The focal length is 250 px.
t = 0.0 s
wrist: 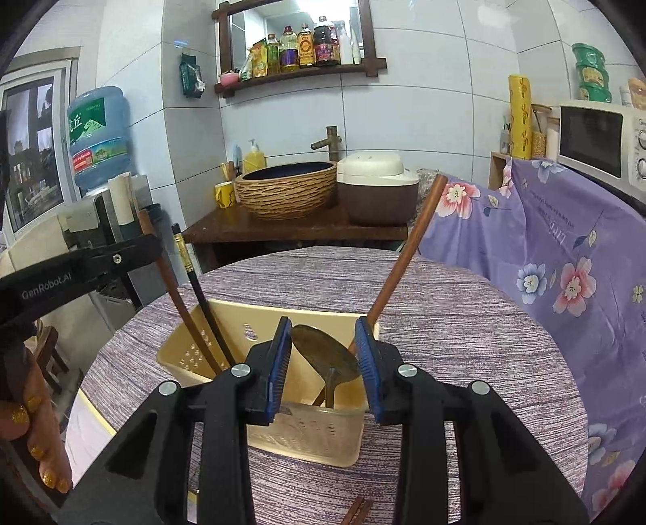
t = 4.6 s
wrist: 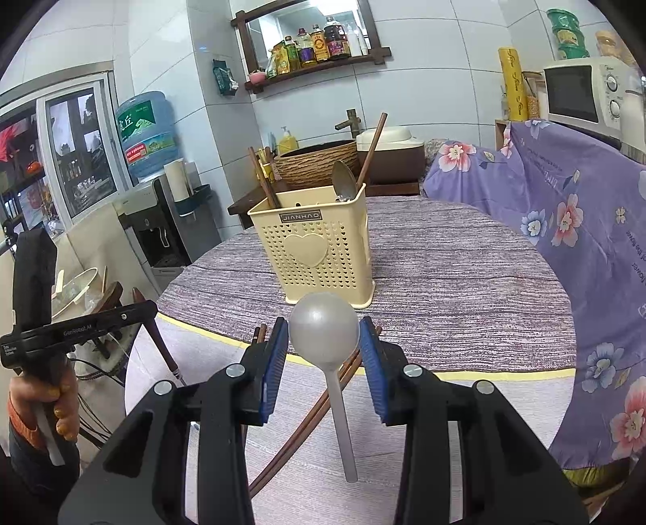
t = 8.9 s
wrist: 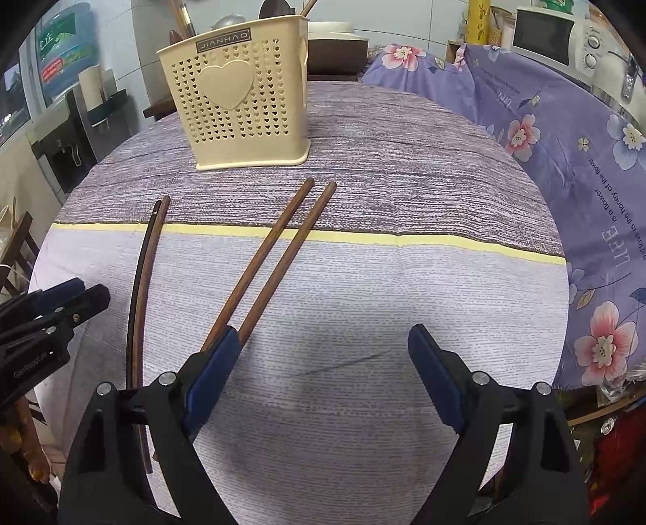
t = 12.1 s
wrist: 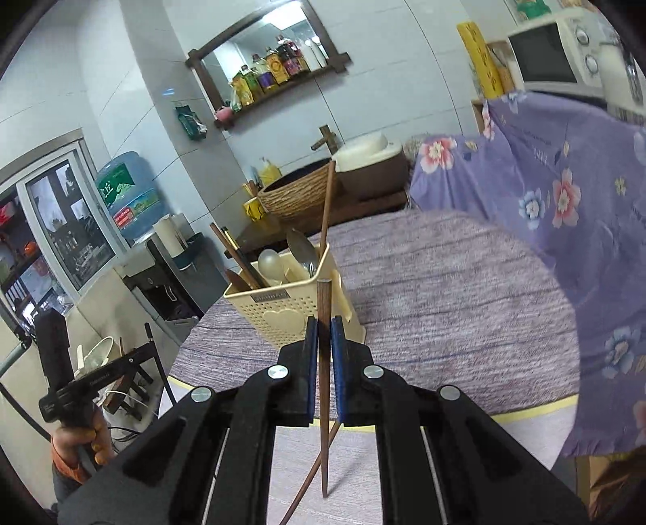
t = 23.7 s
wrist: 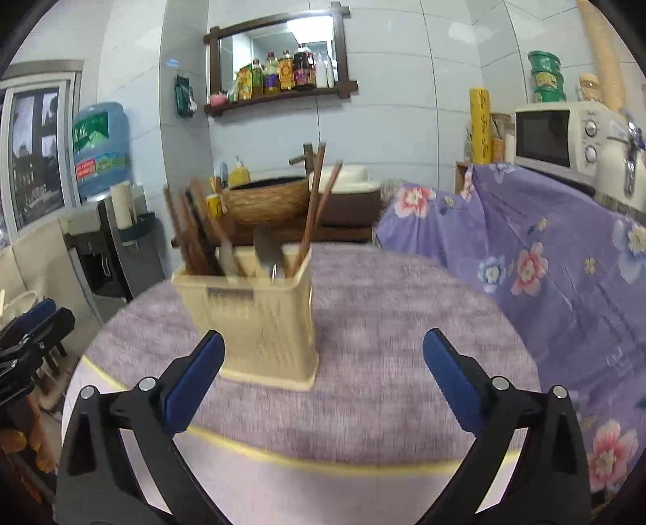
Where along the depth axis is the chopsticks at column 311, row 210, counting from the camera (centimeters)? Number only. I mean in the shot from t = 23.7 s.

24.5

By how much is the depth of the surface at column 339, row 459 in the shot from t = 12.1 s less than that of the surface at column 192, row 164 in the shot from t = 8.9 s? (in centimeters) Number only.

5.4

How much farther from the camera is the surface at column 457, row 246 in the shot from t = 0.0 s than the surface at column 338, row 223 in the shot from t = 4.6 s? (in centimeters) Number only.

33.4

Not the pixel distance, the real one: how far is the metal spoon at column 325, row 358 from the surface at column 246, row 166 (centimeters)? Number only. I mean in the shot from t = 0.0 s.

108.6

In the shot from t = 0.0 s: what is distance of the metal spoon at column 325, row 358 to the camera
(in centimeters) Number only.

11.6

